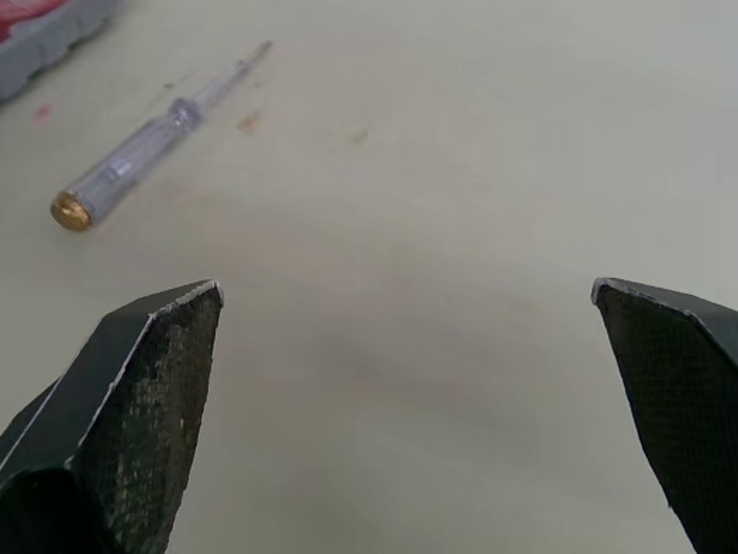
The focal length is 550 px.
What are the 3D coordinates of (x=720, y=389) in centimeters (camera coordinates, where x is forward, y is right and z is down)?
(6.8, 4.3, 1.4)

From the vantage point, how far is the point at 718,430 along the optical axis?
0.226ft

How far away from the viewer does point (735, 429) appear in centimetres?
6.6

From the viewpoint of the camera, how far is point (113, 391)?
60 mm

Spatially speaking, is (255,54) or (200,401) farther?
(255,54)

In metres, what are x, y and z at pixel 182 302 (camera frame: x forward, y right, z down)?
(0.082, -0.028, 0.004)

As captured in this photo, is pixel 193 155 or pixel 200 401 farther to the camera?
pixel 193 155

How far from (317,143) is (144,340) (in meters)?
0.147

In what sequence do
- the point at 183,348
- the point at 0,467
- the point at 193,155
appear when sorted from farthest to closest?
the point at 193,155
the point at 183,348
the point at 0,467

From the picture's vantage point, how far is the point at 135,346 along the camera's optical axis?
0.216 ft

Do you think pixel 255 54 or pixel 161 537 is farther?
pixel 255 54

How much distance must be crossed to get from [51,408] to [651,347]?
0.265 feet

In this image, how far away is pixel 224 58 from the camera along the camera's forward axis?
0.234 meters

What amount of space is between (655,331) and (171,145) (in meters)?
0.174

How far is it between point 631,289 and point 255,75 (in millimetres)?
186

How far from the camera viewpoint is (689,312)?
7.5cm

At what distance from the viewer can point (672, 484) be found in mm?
78

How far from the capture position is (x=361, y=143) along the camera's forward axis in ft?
0.668

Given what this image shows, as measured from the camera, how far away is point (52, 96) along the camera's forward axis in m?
0.213

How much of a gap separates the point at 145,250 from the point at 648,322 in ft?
0.454

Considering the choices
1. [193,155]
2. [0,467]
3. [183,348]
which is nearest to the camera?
[0,467]

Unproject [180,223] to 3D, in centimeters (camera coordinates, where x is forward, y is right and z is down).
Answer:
(17.5, -6.0, -1.7)
